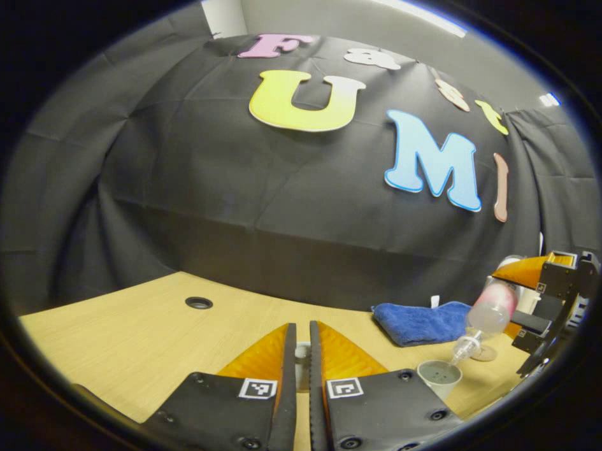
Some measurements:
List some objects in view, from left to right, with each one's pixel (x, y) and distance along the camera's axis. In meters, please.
yellow letter U: [271, 104], 0.471 m
blue towel: [407, 326], 0.336 m
blue letter M: [415, 142], 0.491 m

